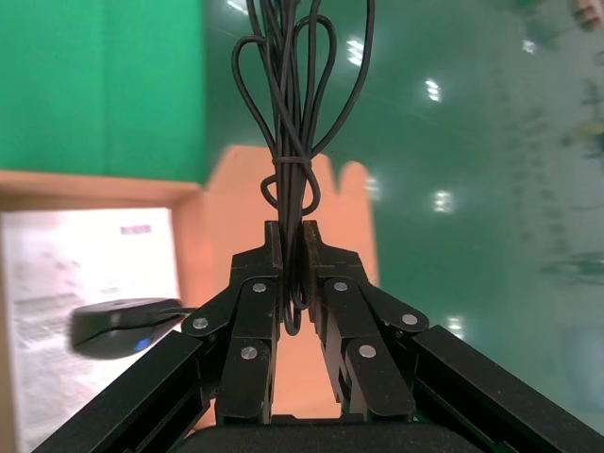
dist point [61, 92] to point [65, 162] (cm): 6.8
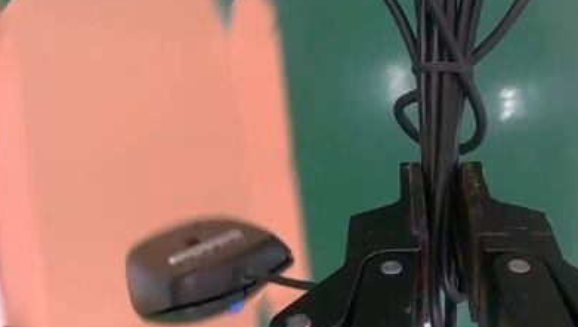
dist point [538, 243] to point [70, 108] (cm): 42.2
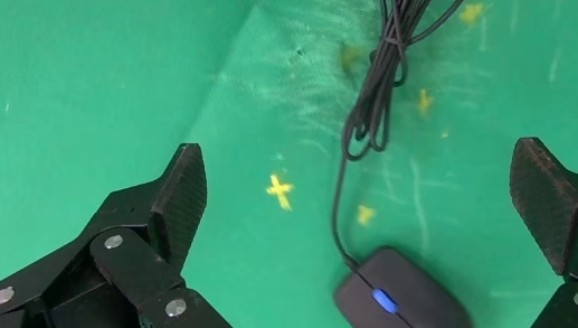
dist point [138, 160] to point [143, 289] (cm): 19.0
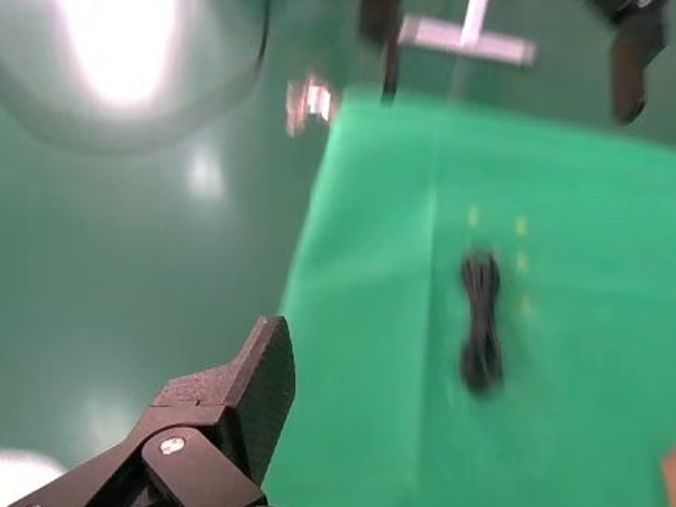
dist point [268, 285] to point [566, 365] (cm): 31.6
